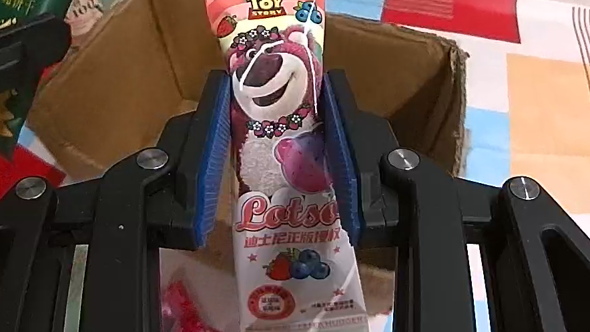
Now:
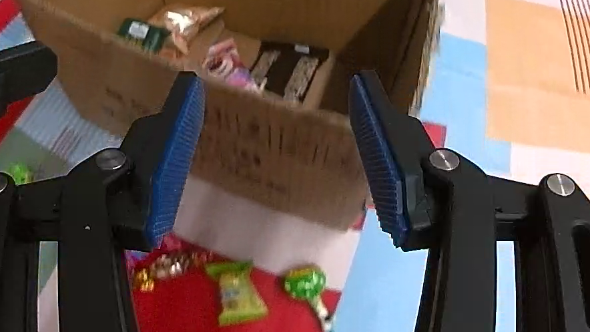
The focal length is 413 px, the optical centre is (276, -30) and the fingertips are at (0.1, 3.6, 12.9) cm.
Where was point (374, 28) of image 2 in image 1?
[397, 121]
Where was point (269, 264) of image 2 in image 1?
out of view
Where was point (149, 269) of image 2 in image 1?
out of view
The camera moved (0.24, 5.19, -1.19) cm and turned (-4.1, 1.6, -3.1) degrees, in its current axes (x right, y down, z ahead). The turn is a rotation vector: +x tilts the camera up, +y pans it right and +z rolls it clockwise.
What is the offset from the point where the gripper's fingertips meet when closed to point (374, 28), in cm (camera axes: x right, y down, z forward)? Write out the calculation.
In image 1: (397, 121)
Lens distortion: too large to triangulate
Depth ~ 30.4 cm
Right of the camera ~ 7.4 cm
Down from the camera ~ 4.4 cm
From the fingertips = (right, down, depth) - fingertips = (7.4, 4.4, 30.4) - (0.1, 3.6, 12.9) = (7.3, 0.8, 17.5) cm
If I closed now, would that point be between the fingertips? no
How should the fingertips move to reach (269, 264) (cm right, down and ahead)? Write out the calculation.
In image 1: out of view, so can't triangulate
Depth ~ 22.2 cm
Right of the camera ~ -0.4 cm
Down from the camera ~ 19.3 cm
From the fingertips = (right, down, depth) - fingertips = (-0.4, 19.3, 22.2) - (0.1, 3.6, 12.9) = (-0.5, 15.7, 9.3) cm
If I closed now, would that point be between the fingertips? no
